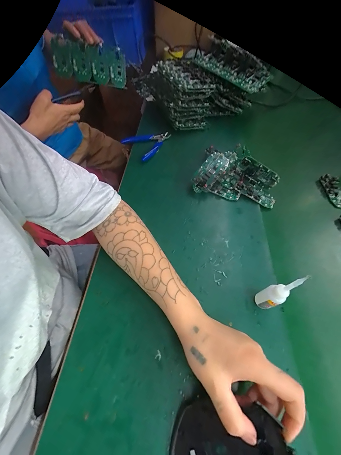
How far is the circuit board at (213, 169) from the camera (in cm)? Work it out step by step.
Edges: (223, 153), (195, 192)
Physical size ≈ 10.0 cm
Size in pixels = √((223 − 195)² + (192 − 153)²) = 48 px
Focal length ≈ 190 px
Depth = focal length × physical size ÷ size in pixels = 190 × 10.0 ÷ 48 = 39.6 cm
